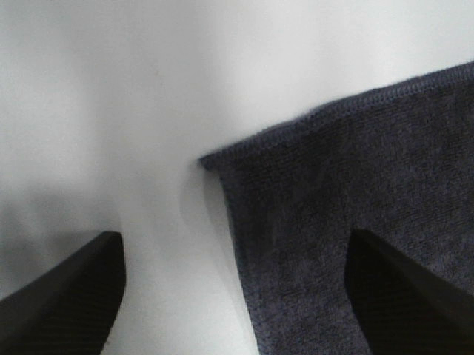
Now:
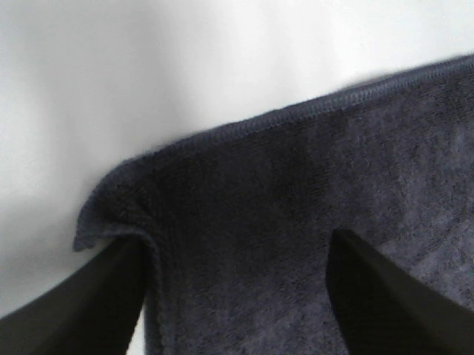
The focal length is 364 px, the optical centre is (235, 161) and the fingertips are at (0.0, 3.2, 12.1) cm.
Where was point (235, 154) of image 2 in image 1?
[380, 118]
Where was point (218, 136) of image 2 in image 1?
[365, 100]
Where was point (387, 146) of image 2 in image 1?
out of view
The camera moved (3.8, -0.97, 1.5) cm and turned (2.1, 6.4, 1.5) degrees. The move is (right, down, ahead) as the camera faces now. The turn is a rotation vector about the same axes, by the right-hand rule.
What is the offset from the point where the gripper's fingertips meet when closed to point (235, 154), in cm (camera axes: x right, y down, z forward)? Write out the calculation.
Same point in image 1: (380, 118)
Lens distortion: small
With the camera's turn undone = (380, 118) rotated by (-2.1, -6.4, -1.5) degrees = (333, 130)
Shift in x = 333 - 235 = 98 px
Pixels from centre = 333 - 235 = 98 px
Depth = (focal length × move right - pixels from centre × move ahead) / shift = (364 × 3.8 - 98 × 1.5) / 98 = (1383.2 - 147) / 98 = 1236.2 / 98 = 12.6 cm
Right of the camera = (x - centre x) × depth / focal length = (235 - 235) × 12.6 / 364 = 0.0 cm
Down from the camera = (y - centre y) × depth / focal length = (154 - 161) × 12.6 / 364 = -0.2 cm
Offset = (right, down, depth) - fingertips = (0.0, -0.2, 12.6) - (0.0, 3.2, 12.1) = (0.0, -3.4, 0.5) cm
Would the fingertips close on that exact spot? no
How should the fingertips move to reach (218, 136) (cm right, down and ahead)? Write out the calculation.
Same point in image 1: (365, 100)
Lens distortion: small
With the camera's turn undone = (365, 100) rotated by (-2.1, -6.4, -1.5) degrees = (319, 113)
Shift in x = 319 - 218 = 101 px
Pixels from centre = 319 - 235 = 84 px
Depth = (focal length × move right - pixels from centre × move ahead) / shift = (364 × 3.8 - 84 × 1.5) / 101 = (1383.2 - 126) / 101 = 1257.2 / 101 = 12.4 cm
Right of the camera = (x - centre x) × depth / focal length = (218 - 235) × 12.4 / 364 = -0.6 cm
Down from the camera = (y - centre y) × depth / focal length = (136 - 161) × 12.4 / 364 = -0.9 cm
Offset = (right, down, depth) - fingertips = (-0.6, -0.9, 12.4) - (0.0, 3.2, 12.1) = (-0.6, -4.1, 0.3) cm
Would the fingertips close on that exact spot? no
